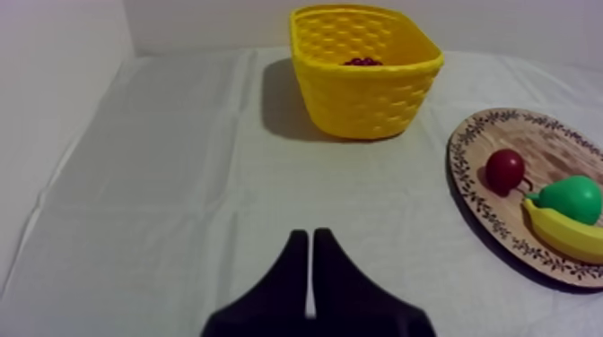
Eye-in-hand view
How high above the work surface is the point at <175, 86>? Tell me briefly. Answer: Its height is 0.0 inches.
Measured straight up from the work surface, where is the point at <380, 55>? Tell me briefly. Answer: It's 1.2 inches up.
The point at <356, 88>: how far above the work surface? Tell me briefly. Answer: It's 3.4 inches up.
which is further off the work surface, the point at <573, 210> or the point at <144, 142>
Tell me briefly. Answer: It's the point at <573, 210>.
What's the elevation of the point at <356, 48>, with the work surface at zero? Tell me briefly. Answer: It's 1.4 inches up.
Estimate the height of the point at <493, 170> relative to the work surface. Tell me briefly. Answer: Its height is 1.2 inches.
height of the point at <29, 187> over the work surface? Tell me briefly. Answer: Its height is 1.1 inches.
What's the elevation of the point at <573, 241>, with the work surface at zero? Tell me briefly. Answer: It's 1.4 inches up.
